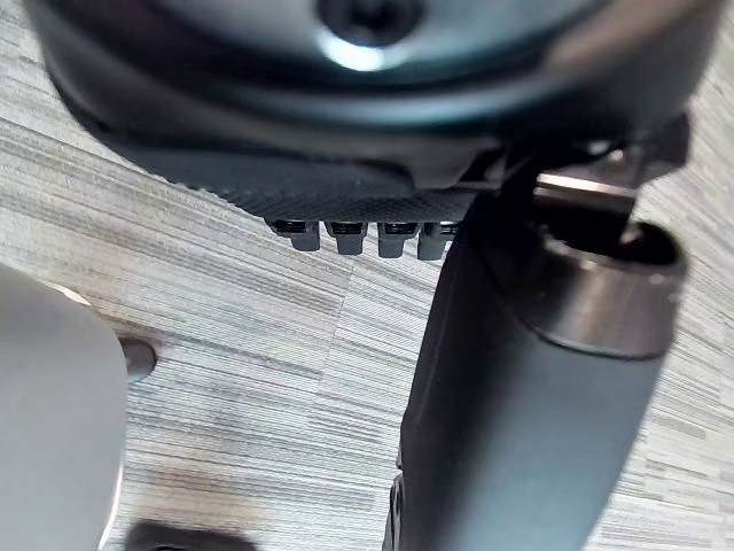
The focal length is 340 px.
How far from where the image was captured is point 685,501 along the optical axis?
0.936 m

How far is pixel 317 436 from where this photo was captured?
583 millimetres

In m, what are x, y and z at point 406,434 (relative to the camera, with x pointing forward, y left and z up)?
(0.069, -0.005, -0.028)

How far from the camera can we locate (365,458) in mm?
612

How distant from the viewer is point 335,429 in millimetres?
594

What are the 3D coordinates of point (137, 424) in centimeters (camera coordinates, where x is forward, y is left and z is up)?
(49.0, 35.0, -18.7)

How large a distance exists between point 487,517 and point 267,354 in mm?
547

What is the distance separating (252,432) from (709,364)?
129.2cm

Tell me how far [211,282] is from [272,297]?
0.305 feet

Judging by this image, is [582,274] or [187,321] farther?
[187,321]

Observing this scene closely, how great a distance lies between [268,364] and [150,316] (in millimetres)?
184

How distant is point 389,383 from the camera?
0.635 meters

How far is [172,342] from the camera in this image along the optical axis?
1.672 ft

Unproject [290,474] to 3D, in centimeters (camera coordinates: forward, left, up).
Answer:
(56.4, 15.0, -29.8)

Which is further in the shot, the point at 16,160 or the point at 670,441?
the point at 670,441

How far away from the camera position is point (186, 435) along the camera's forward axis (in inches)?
20.16

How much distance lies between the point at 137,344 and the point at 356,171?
562 millimetres

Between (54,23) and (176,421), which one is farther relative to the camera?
(176,421)

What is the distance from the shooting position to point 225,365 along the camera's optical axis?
1.756 ft

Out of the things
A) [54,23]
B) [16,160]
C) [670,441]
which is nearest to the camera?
[54,23]

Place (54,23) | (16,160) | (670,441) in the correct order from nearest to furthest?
(54,23) < (16,160) < (670,441)

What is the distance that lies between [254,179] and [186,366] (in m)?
0.548

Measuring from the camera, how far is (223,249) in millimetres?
539
